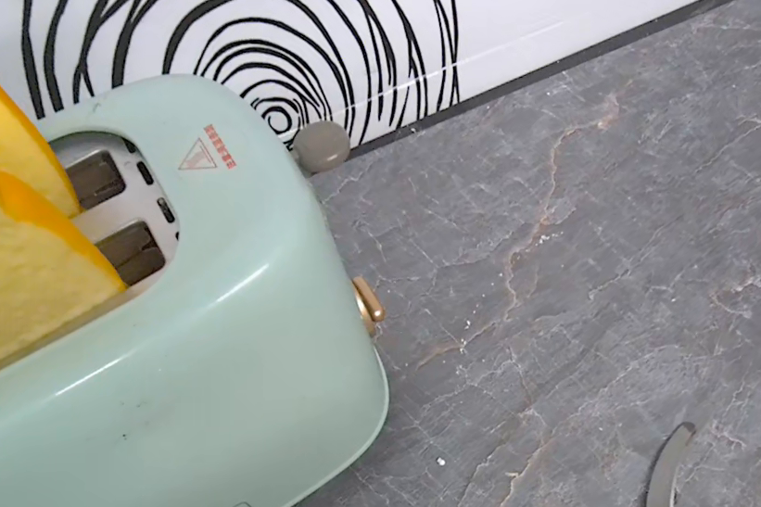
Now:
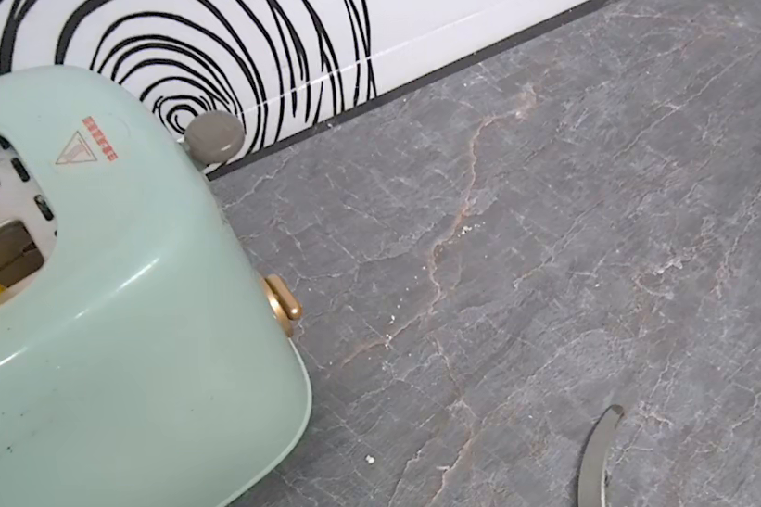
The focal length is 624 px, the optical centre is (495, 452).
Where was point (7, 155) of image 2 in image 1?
[133, 158]
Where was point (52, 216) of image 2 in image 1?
[173, 219]
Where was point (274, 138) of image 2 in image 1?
[359, 140]
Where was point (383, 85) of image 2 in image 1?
[466, 91]
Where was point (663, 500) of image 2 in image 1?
out of view
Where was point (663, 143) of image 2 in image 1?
[746, 158]
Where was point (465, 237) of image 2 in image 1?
[543, 246]
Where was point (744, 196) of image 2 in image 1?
out of view
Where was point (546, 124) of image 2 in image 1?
[628, 135]
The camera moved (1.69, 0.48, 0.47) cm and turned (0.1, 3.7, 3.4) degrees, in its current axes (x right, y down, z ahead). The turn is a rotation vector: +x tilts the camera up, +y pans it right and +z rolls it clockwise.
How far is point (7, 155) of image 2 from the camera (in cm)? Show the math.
Match in image 1: (133, 158)
Lens distortion: small, but non-square pixels can throw off triangulation
Depth by eye ≈ 23.5 cm
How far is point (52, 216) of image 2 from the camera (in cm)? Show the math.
Match in image 1: (173, 219)
Lens distortion: small, but non-square pixels can throw off triangulation
Depth by eye ≈ 22.8 cm
